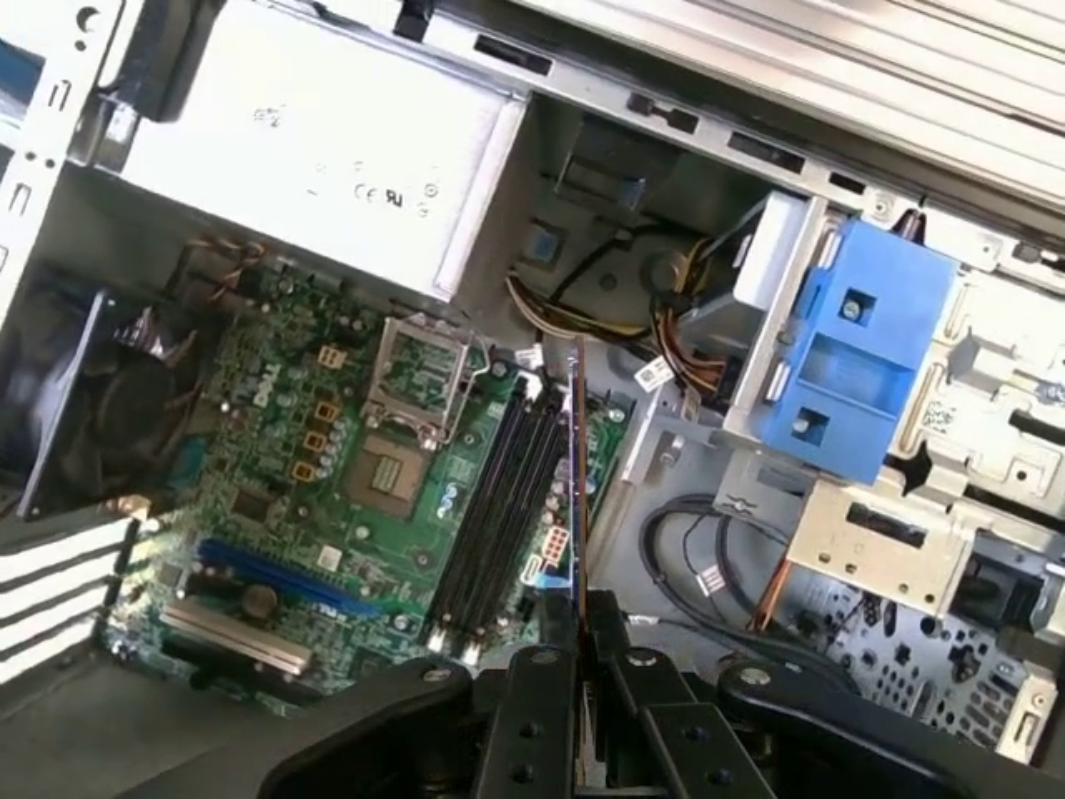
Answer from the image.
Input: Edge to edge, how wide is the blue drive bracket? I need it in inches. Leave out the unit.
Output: 1.8
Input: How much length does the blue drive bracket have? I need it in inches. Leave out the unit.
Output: 3.2
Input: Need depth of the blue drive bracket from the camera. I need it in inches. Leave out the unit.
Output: 8.8
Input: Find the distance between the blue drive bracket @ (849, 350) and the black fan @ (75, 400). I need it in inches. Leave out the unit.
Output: 11.1
